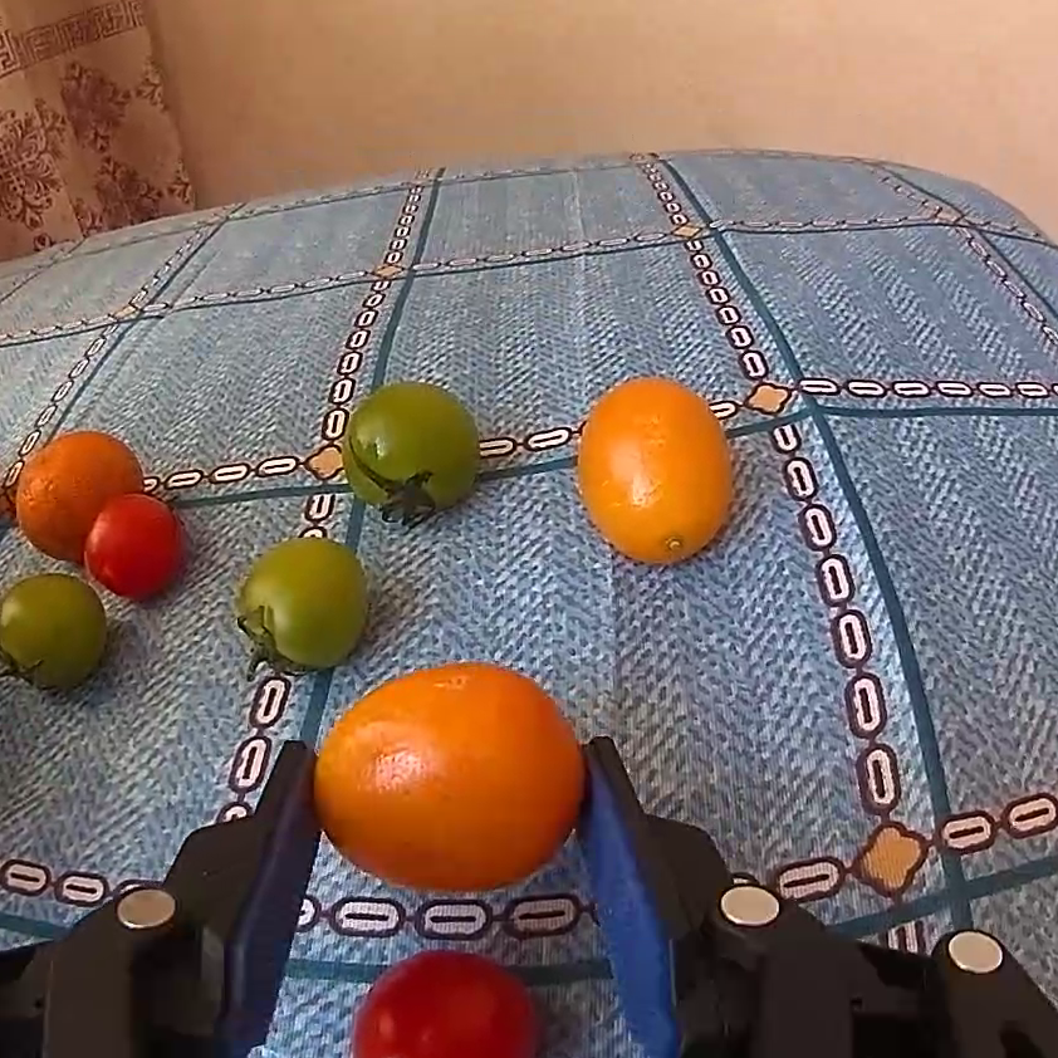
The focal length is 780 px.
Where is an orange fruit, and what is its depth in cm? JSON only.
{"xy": [451, 774], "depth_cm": 9.9}
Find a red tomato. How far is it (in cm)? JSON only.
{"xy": [444, 1041], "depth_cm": 9.2}
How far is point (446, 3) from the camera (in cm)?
79.4
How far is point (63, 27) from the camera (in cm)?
74.9
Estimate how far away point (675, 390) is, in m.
0.165
